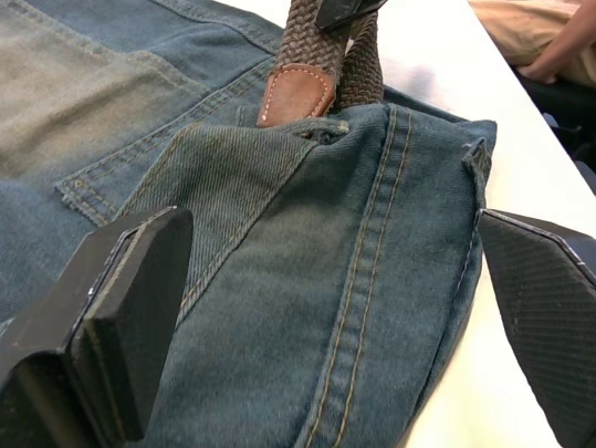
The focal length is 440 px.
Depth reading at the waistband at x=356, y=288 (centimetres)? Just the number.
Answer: 16.3
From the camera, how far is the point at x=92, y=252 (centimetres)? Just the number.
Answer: 7.0
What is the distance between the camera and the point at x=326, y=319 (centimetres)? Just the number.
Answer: 15.3
